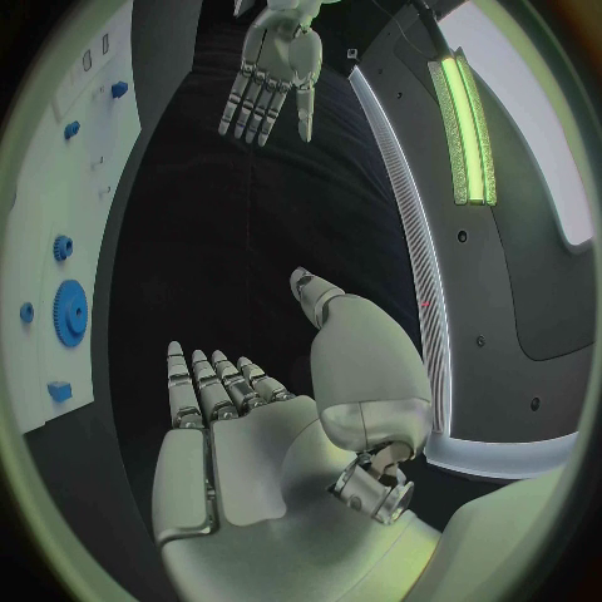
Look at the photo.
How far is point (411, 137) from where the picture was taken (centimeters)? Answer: About 99.9 centimeters
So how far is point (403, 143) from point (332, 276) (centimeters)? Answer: About 143.1 centimeters
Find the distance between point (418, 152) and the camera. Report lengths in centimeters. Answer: About 97.5 centimeters
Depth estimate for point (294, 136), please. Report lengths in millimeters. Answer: About 736 millimeters
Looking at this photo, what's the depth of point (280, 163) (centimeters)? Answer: About 64.2 centimeters
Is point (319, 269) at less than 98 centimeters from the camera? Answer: Yep
